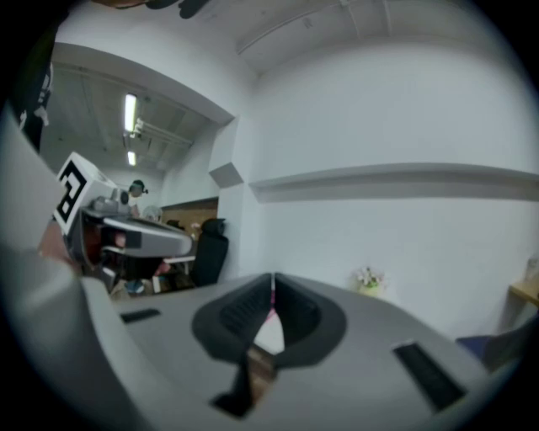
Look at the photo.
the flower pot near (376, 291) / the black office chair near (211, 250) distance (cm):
116.1
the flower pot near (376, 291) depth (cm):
49.0
